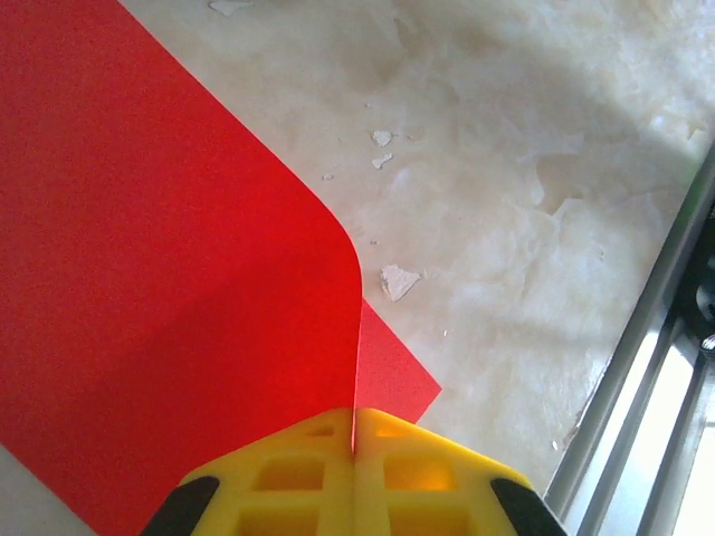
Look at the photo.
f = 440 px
Can you estimate how far the spot at 617,104 is from the metal rail near 648,370? Report lengths in millimeters. Number only.
153

How far is the spot at 122,56 from me, looking through this camera? Report lengths in millimeters. Number only.
135

what depth is the metal rail near 648,370 at
Report lengths in millimeters. Number only.
215

How distant is the spot at 130,245 from the spot at 631,153? Report lengths in millimeters. Number only.
265

